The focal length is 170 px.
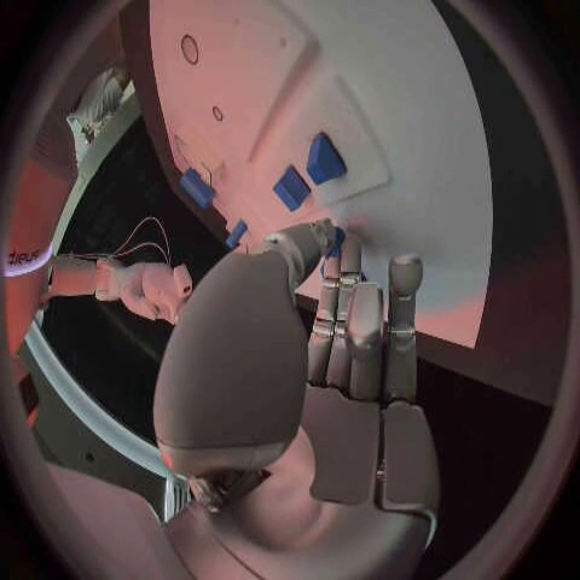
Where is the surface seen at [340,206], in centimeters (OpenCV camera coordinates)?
(3.6, -5.1, 11.5)

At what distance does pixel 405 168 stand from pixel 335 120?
0.042 meters

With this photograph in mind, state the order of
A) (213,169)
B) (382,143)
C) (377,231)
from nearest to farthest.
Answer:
(382,143)
(377,231)
(213,169)

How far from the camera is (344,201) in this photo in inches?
4.26

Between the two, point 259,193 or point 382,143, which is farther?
point 259,193

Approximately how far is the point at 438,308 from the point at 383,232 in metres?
0.086

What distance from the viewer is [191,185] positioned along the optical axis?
0.217m

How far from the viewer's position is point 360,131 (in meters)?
0.064

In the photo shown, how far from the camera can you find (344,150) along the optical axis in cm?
7.5

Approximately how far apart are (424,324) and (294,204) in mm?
173

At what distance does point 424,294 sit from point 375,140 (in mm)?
114

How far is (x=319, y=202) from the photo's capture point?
117mm

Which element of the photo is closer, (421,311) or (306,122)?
(306,122)

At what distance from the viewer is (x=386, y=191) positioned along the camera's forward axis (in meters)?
0.083

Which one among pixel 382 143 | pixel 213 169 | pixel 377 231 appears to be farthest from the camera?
pixel 213 169

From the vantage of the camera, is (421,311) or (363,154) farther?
(421,311)

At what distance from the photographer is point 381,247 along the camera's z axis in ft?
0.390

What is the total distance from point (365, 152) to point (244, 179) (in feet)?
0.452

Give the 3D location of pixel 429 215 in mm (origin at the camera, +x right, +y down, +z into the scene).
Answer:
(81, -35, 73)

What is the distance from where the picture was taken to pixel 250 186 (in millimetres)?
168

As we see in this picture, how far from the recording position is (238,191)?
19.2 centimetres

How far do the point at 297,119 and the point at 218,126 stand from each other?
0.085 meters

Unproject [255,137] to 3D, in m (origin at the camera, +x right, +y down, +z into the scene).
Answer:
(-0.028, -0.093, 0.103)
